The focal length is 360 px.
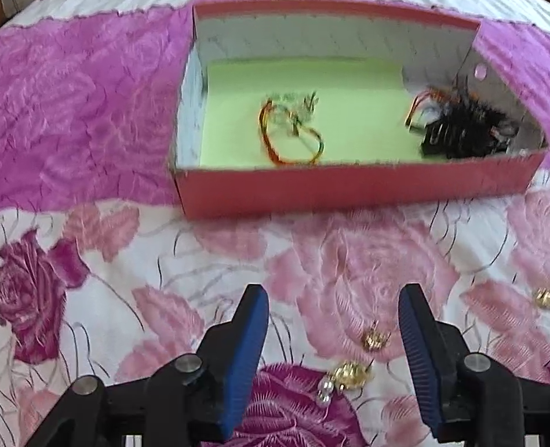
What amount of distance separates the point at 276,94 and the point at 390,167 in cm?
15.2

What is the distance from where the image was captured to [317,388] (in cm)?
16.5

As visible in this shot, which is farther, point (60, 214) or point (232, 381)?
point (60, 214)

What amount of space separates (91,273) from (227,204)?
0.096 meters

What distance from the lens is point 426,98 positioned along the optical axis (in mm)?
307

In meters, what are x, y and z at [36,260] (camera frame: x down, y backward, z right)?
(0.025, -0.191, -0.156)

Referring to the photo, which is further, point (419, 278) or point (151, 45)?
point (151, 45)

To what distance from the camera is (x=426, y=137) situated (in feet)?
0.847

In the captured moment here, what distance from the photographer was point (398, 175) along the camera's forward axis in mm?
204

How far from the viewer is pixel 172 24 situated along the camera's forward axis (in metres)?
0.370

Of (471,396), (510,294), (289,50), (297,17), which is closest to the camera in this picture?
(471,396)

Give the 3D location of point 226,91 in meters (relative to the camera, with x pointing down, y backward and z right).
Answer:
(-0.120, -0.310, -0.047)

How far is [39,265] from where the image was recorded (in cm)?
18.9

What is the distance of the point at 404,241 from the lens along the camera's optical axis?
8.58 inches

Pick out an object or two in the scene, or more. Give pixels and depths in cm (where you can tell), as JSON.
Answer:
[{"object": "red shallow box", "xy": [352, 189], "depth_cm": 21.3}, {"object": "red-and-yellow cord bracelet", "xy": [290, 134]}, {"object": "black feathered hair clip", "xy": [469, 124], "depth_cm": 23.6}]

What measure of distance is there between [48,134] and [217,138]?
16.0 centimetres

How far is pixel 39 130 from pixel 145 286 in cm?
20.0

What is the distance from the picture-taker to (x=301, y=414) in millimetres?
156
